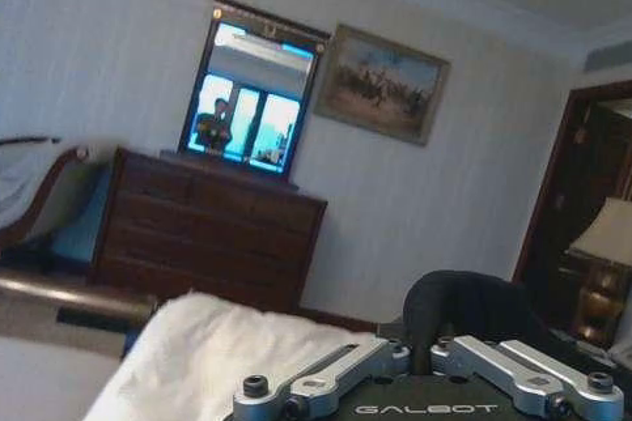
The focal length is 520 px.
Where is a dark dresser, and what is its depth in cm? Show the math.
Location: (199, 225)
Edges: (105, 211), (310, 257)
Size in the image = √((310 − 105)² + (257 − 211)²) = 210 px
True size ≈ 112.4 cm
Distance from the camera = focal length × true size ÷ size in the image = 520 × 112.4 ÷ 210 = 278.3 cm
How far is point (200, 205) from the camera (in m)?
2.855
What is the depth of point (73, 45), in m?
3.025
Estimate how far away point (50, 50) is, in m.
3.002
